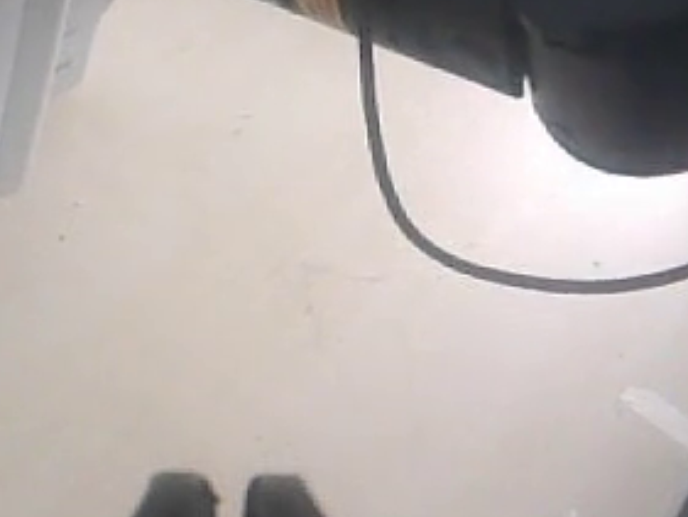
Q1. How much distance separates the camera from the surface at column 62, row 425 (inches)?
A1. 20.6 inches

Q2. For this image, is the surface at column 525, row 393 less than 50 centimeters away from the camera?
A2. no

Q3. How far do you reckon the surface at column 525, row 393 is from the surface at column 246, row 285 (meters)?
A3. 0.155 meters

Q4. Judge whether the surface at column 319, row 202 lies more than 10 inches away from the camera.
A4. yes

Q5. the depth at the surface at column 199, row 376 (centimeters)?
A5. 56.6 centimeters

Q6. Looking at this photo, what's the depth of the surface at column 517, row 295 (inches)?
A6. 26.6 inches

